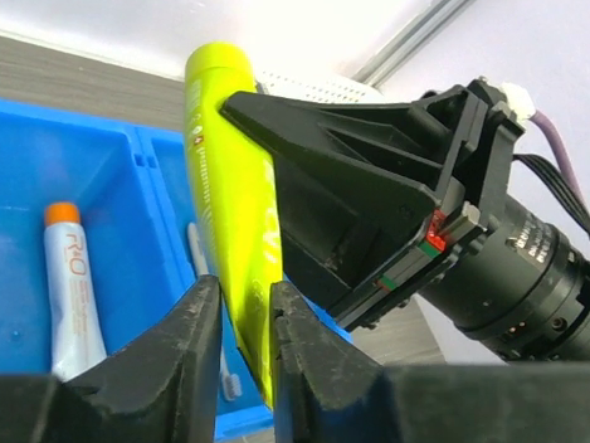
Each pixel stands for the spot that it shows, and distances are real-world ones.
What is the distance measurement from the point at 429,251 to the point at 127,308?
0.28 metres

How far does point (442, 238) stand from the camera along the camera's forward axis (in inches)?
7.58

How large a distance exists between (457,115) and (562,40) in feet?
1.89

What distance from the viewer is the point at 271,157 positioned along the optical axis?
0.19 m

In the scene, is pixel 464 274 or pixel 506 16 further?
pixel 506 16

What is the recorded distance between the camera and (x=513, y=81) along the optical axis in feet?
2.46

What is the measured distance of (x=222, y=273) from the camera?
0.497 ft

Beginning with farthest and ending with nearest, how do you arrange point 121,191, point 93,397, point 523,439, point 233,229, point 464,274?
1. point 121,191
2. point 464,274
3. point 233,229
4. point 93,397
5. point 523,439

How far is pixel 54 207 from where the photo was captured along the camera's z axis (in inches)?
17.04

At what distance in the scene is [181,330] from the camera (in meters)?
0.10

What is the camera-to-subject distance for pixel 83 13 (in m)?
0.58

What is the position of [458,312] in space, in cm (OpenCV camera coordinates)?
(6.7, 3.8, 23.0)

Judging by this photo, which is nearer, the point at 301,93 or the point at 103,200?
the point at 103,200

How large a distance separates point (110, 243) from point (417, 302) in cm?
49.5

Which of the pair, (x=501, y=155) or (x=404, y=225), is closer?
(x=404, y=225)

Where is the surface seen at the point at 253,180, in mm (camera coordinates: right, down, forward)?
(-13, -13, 172)

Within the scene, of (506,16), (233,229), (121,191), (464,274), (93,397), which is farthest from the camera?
(506,16)

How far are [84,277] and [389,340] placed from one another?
1.350 ft

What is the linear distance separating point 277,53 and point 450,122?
568 millimetres

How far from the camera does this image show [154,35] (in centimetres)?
64.7

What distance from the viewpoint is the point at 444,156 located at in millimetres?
206

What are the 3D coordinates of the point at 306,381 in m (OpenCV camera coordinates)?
(0.002, 0.023, 0.079)

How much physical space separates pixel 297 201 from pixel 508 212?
0.271 feet
